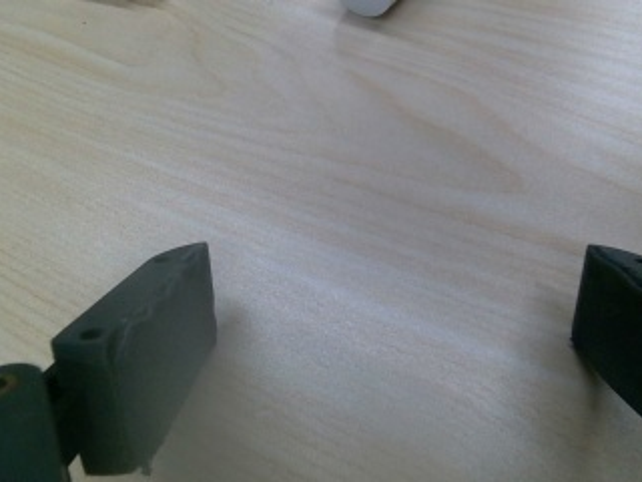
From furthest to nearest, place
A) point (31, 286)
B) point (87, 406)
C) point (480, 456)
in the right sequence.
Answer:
point (31, 286) → point (480, 456) → point (87, 406)

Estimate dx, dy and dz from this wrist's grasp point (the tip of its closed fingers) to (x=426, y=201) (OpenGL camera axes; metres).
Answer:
(0.011, 0.017, -0.005)

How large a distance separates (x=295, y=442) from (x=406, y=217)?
0.060m

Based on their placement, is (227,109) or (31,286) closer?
(31,286)

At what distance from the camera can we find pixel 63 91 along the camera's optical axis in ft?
0.479

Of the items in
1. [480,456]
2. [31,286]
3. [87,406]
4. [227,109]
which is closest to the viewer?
[87,406]

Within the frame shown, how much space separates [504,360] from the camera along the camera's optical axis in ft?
0.313

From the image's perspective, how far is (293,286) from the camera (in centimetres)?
10.8

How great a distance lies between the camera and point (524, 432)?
88 mm

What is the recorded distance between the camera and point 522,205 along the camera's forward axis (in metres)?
0.114

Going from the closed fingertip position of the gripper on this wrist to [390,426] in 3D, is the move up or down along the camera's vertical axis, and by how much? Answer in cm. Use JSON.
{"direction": "down", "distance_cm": 3.3}

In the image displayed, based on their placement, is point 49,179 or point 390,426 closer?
point 390,426

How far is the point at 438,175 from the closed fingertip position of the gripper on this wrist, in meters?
0.030

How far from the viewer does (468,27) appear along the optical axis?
0.149m

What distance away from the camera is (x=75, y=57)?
0.504ft

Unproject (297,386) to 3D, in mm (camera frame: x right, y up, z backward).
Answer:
(-5, -32, -97)

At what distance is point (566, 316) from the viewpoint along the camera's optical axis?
9.9 cm

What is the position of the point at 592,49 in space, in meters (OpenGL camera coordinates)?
(0.093, 0.066, -0.141)

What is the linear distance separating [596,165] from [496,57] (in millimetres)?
50

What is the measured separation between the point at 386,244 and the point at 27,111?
12.0 cm

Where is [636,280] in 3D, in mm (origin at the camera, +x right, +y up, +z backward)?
(54, -7, -70)

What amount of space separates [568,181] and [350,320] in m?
0.073

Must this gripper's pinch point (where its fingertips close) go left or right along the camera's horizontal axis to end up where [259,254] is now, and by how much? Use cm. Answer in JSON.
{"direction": "left", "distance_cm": 3.3}

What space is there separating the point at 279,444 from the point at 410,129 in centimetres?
9.2

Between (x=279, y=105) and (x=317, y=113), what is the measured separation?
1.3 cm

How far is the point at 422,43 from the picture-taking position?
0.481 ft

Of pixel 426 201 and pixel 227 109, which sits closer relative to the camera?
pixel 426 201
